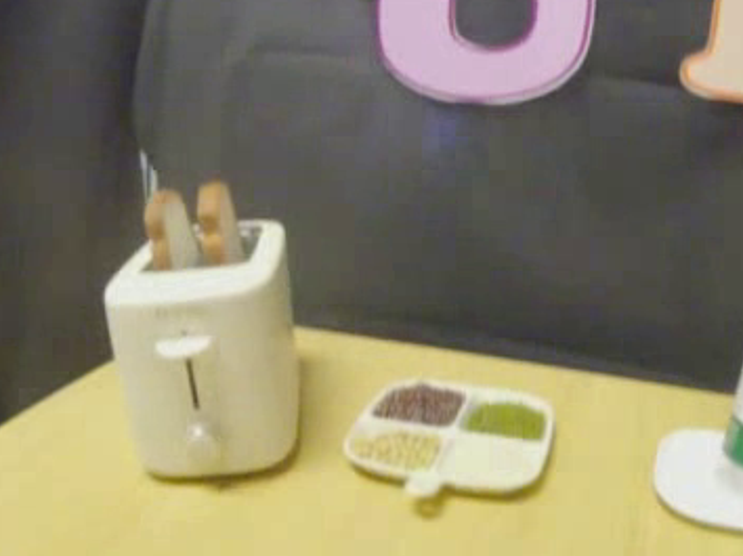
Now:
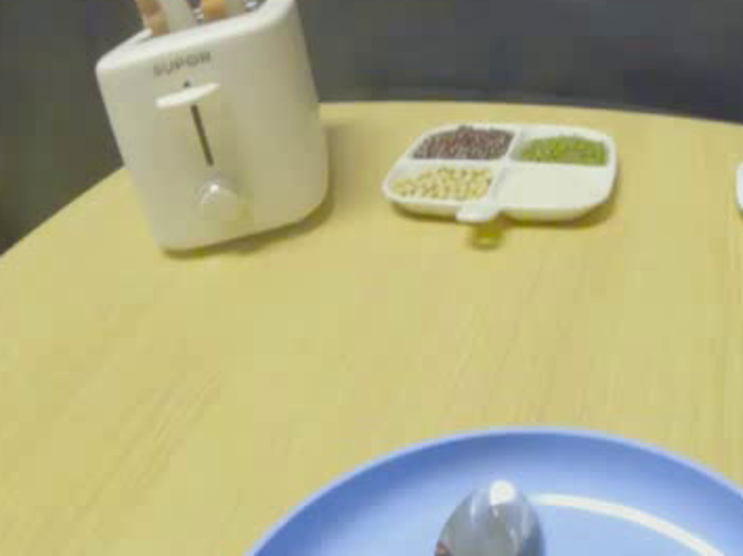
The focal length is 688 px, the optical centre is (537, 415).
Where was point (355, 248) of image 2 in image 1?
[315, 500]
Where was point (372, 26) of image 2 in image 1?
[352, 248]
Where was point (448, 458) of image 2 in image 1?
out of view
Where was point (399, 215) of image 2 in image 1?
[356, 473]
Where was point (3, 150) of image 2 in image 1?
[2, 309]
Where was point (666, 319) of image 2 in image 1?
out of view
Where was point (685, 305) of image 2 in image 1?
out of view
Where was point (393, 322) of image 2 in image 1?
out of view
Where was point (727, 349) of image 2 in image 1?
out of view
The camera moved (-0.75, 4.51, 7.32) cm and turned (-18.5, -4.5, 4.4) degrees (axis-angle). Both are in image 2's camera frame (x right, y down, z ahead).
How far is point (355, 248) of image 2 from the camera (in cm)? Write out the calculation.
Same point in image 1: (315, 500)
Lens distortion: too large to triangulate
Depth by eye ~ 41.1 cm
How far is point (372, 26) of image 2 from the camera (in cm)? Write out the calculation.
Same point in image 1: (352, 248)
Lens distortion: too large to triangulate
Depth by eye ~ 61.1 cm
